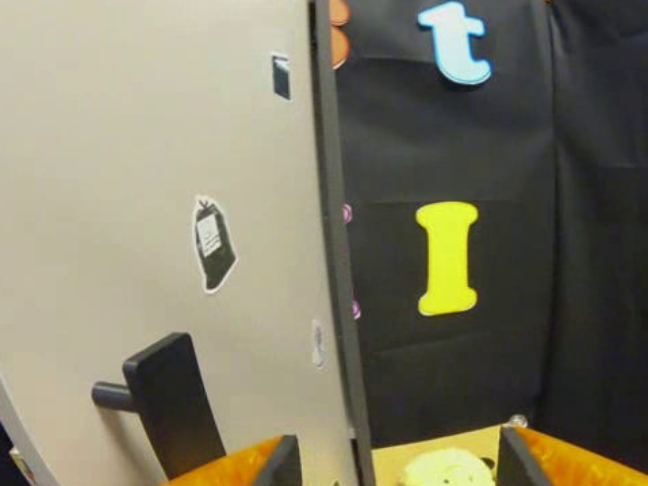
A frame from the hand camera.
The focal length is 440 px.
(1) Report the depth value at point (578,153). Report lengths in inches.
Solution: Approximately 38.5 in.
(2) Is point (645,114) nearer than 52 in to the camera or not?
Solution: Yes.
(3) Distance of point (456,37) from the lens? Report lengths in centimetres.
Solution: Approximately 99.2 cm.
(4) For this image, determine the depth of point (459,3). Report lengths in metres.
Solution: Approximately 0.987 m.
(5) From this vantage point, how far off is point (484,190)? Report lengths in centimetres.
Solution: Approximately 103.5 cm.
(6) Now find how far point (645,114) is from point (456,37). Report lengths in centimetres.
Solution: Approximately 52.3 cm.
